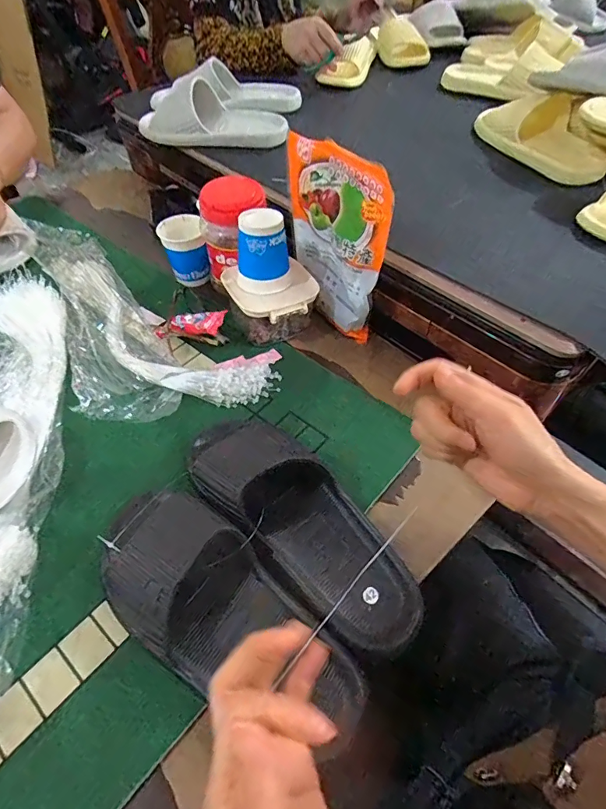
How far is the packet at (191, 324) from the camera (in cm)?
55.1
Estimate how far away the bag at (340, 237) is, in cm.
52.8
